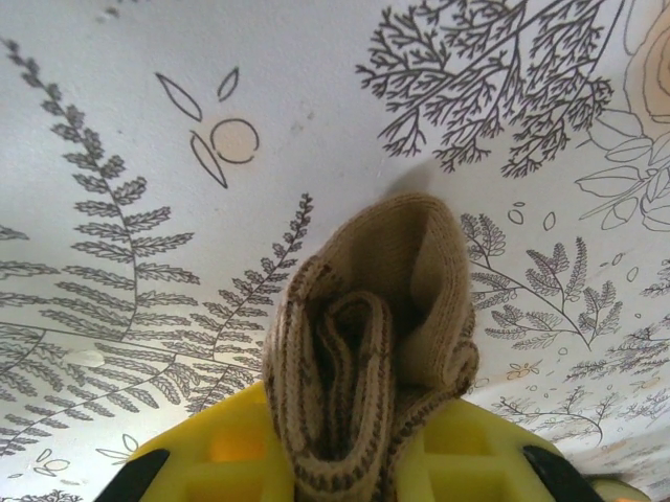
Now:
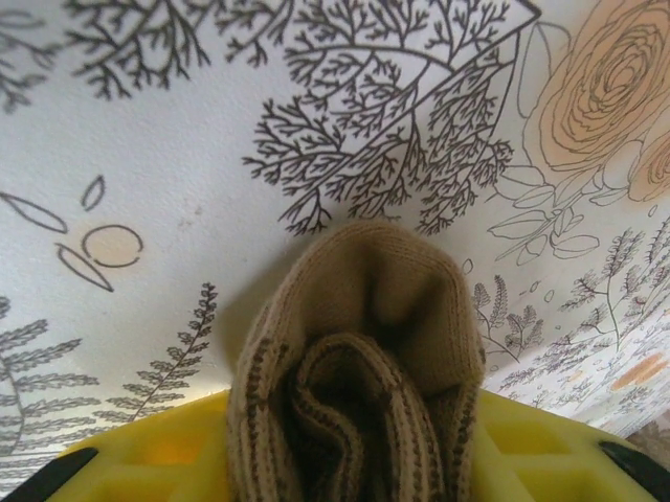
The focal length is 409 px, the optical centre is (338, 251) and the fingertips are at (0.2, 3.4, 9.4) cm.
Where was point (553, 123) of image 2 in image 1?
[660, 64]
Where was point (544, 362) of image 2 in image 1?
[618, 356]
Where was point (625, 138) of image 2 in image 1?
out of view
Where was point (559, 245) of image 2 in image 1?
[650, 213]
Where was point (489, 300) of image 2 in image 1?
[567, 266]
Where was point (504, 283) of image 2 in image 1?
[585, 249]
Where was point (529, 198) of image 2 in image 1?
[623, 150]
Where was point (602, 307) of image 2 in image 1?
out of view
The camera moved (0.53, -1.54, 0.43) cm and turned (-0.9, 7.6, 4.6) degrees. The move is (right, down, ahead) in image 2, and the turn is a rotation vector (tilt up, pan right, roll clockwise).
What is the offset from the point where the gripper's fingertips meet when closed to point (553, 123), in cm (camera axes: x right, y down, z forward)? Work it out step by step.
Match in image 1: (660, 64)
Lens distortion: small
Corrected for the turn = (660, 64) rotated by (0.9, -7.6, -4.6) degrees = (568, 51)
Shift in y = 51 - 123 = -72 px
Pixels from centre = 51 - 251 = -200 px
Depth = (focal length * move down - pixels from centre * move ahead) / shift = (409 * (-1.54) - (-200) * 0.43) / (-72) = (-629.86 - (-86)) / (-72) = -543.86 / (-72) = 7.6 cm
Right of the camera = (x - centre x) * depth / focal length = (553 - 338) * 7.6 / 409 = 4.0 cm
Down from the camera = (y - centre y) * depth / focal length = (123 - 251) * 7.6 / 409 = -2.4 cm
From the fingertips = (right, down, depth) - fingertips = (4.0, -2.4, 7.6) - (0.2, 3.4, 9.4) = (3.8, -5.8, -1.8) cm
Would the fingertips close on that exact spot? no
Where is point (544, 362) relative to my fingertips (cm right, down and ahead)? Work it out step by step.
Match in image 1: (618, 356)
Lens distortion: small
Corrected for the turn = (618, 356) rotated by (0.9, -7.6, -4.6) degrees = (550, 323)
Shift in y = 323 - 362 = -39 px
Pixels from centre = 323 - 251 = 72 px
Depth = (focal length * move down - pixels from centre * move ahead) / shift = (409 * (-1.54) - 72 * 0.43) / (-39) = (-629.86 - 30.96) / (-39) = -660.82 / (-39) = 16.9 cm
Right of the camera = (x - centre x) * depth / focal length = (544 - 338) * 16.9 / 409 = 8.5 cm
Down from the camera = (y - centre y) * depth / focal length = (362 - 251) * 16.9 / 409 = 4.6 cm
From the fingertips = (right, down, depth) - fingertips = (8.5, 4.6, 16.9) - (0.2, 3.4, 9.4) = (8.3, 1.2, 7.5) cm
Would the fingertips close on that exact spot? no
